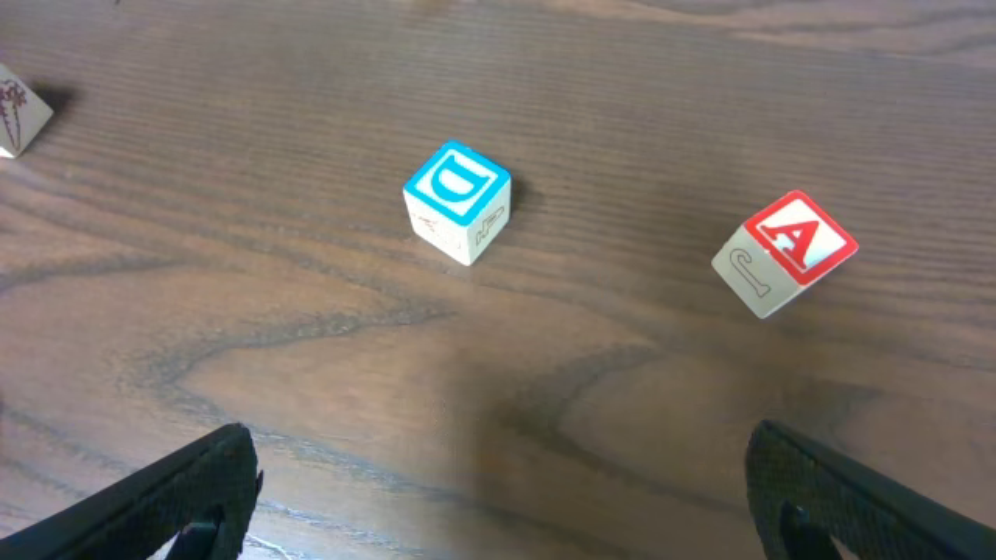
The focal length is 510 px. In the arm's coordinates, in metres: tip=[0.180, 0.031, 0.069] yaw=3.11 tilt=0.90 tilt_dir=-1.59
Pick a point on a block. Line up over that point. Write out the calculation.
Block: pixel (789, 243)
Spot straight below the gripper: (495, 494)
Gap right in the image ~ 0.101 m
Gap up in the image ~ 0.078 m
Image right, in the arm's axes = (cos(yaw), sin(yaw)) = (cos(3.11), sin(3.11)) = (-1.000, 0.032)
Image up, in the arm's axes = (-sin(yaw), cos(yaw)) = (-0.032, -1.000)
Move = gap right * image right + gap up * image up = 0.101 * (-1.000, 0.032) + 0.078 * (-0.032, -1.000) = (-0.103, -0.075) m
New position = tip + move = (0.180, 0.031) + (-0.103, -0.075) = (0.077, -0.044) m
Distance to move = sqrt((-0.103)**2 + (-0.075)**2) = 0.127 m
Lined up already (within 0.02 m)? 0.127 >= 0.02, so no
